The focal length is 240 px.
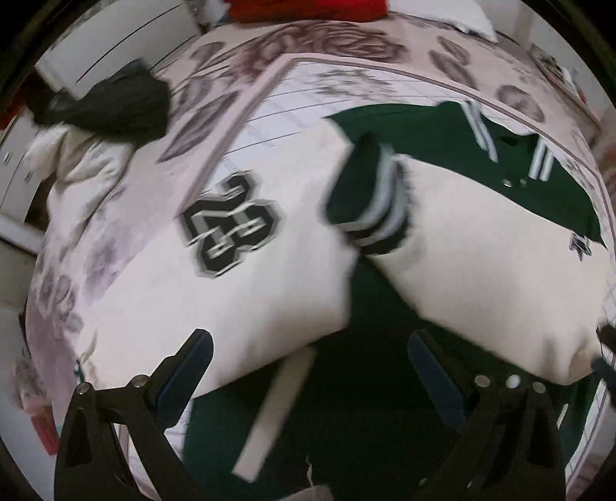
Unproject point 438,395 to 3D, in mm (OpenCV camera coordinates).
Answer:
(54, 54, 76)

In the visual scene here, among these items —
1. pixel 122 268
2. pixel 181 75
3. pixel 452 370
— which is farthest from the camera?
pixel 181 75

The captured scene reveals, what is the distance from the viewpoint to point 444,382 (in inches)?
2.84

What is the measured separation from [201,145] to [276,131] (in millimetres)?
121

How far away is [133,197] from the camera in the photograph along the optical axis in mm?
299

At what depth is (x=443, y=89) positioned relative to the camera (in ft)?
0.987

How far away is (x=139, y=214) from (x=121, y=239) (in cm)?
4.8

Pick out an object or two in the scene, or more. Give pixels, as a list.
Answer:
- striped collar [481, 130]
- pale band [277, 416]
- bed [339, 58]
- black garment [115, 100]

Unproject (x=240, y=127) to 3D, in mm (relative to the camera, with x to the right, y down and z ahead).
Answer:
(-99, -201, 303)

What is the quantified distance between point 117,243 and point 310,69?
1.486 feet

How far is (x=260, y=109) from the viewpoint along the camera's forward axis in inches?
12.29

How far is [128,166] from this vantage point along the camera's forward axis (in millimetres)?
330

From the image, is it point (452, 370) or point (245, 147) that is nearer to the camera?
point (452, 370)

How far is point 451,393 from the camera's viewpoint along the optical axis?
0.066 m

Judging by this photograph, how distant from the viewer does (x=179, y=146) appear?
1.037 feet

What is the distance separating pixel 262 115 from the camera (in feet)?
1.003

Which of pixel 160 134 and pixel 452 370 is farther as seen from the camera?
pixel 160 134

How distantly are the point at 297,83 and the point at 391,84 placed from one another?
16.4 centimetres
